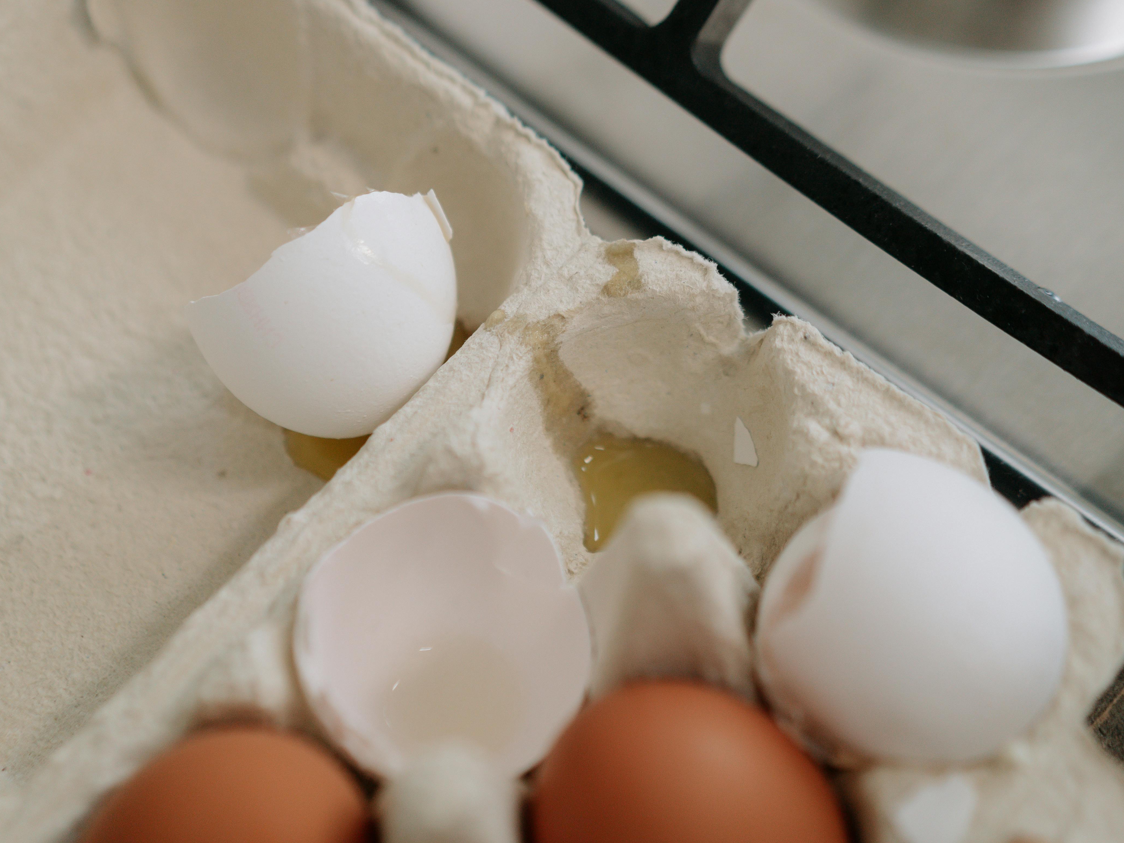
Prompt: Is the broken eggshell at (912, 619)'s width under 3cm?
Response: No

